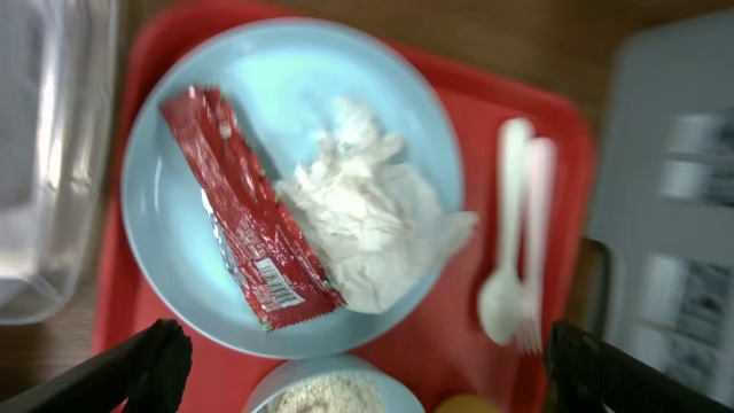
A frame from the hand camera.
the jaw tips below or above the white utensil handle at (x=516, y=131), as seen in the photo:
Below
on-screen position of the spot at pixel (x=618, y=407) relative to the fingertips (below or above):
Below
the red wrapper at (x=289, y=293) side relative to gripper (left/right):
Left
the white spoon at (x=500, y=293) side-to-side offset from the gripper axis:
Right: 9.5 centimetres
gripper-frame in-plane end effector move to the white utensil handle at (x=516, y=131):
Right: 10.2 centimetres / up: 0.7 centimetres
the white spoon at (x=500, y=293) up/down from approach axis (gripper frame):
Down: 9.8 centimetres
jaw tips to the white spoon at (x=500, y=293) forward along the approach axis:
13.9 centimetres
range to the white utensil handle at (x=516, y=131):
25.3 centimetres
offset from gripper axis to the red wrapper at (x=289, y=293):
Left: 4.1 centimetres / down: 5.6 centimetres
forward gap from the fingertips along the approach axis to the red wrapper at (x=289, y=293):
8.7 centimetres
